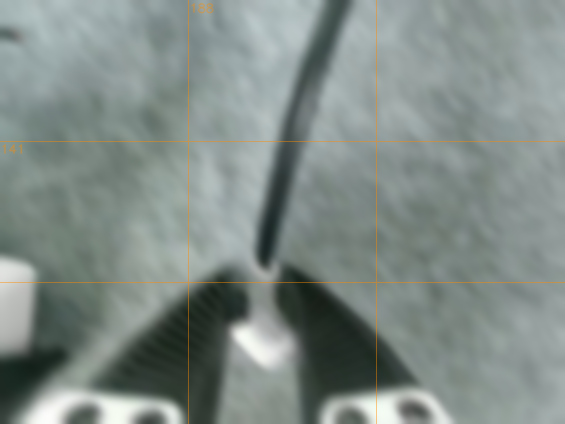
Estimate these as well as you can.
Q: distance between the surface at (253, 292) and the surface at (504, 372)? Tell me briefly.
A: Straight line: 12.6 centimeters.
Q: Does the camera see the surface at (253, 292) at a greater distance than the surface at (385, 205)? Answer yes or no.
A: No.
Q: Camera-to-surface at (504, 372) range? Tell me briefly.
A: About 17.7 centimeters from the camera.
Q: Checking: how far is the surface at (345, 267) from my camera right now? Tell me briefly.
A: Estimated at 17.1 centimeters.
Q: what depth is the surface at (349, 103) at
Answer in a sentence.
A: I'd say 16.7 centimeters.
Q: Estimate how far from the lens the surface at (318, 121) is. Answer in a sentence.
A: It's 16.7 centimeters away.
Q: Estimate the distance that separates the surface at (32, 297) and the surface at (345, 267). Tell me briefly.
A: Close to 12.9 centimeters.
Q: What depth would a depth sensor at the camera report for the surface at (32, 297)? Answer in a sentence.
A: It's roughly 16.4 centimeters from the lens.
